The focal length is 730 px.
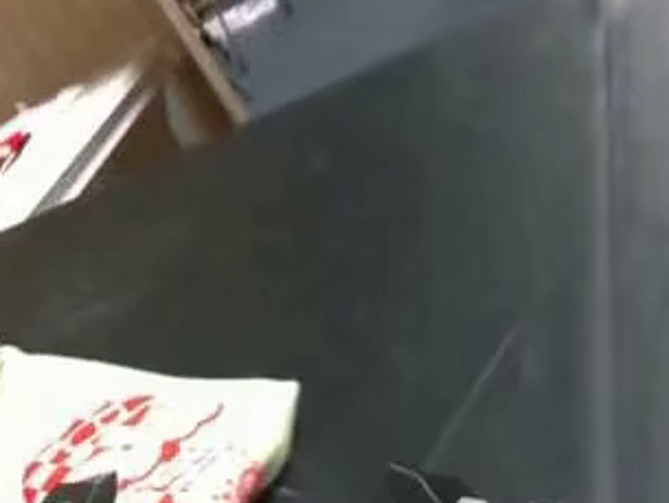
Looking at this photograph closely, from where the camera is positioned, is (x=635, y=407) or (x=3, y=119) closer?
(x=635, y=407)

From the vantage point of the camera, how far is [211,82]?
1085mm

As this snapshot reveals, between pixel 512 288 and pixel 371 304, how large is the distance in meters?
0.07

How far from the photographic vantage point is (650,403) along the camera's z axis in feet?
0.80

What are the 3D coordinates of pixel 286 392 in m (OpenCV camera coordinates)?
(-0.021, 0.058, 0.298)

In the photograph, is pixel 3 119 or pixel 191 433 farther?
pixel 3 119

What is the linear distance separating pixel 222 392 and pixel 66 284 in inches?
11.34

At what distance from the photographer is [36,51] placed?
147.4 centimetres

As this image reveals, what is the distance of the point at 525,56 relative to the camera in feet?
1.62

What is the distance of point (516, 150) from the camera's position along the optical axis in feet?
1.33

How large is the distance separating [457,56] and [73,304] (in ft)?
1.07

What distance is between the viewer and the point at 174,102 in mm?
1244

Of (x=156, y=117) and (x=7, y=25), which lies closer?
(x=156, y=117)

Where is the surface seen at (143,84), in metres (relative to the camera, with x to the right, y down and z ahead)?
(-0.306, -0.265, 1.143)

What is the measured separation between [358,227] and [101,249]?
0.25m

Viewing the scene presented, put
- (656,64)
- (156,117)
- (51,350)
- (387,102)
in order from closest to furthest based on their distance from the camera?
(656,64) → (51,350) → (387,102) → (156,117)

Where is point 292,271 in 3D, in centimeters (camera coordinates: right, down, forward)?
(-2.5, 1.1, 40.8)

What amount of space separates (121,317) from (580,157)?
0.28m

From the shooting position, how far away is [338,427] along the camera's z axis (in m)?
0.29

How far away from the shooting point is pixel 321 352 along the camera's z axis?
13.25 inches

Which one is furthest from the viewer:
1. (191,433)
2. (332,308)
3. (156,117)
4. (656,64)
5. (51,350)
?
(156,117)

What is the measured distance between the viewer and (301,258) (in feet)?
1.36

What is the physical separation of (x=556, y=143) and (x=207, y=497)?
0.830 feet
